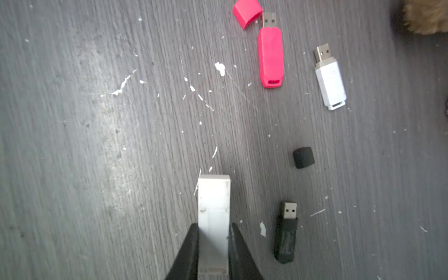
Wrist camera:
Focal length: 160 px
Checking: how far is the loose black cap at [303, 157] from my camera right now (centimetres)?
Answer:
The distance between the lens and the loose black cap at [303, 157] is 13.7 cm.
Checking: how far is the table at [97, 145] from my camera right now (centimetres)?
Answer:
The distance between the lens and the table at [97, 145] is 11.7 cm.
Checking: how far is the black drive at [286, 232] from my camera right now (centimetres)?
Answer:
The distance between the lens and the black drive at [286, 232] is 13.4 cm.
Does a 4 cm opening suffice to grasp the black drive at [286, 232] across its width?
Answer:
yes
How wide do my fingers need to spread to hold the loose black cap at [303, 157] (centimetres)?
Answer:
The breadth of the loose black cap at [303, 157] is about 1.7 cm.
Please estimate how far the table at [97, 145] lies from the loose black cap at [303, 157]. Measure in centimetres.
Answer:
The Euclidean distance from the table at [97, 145] to the loose black cap at [303, 157] measures 16.7 cm.
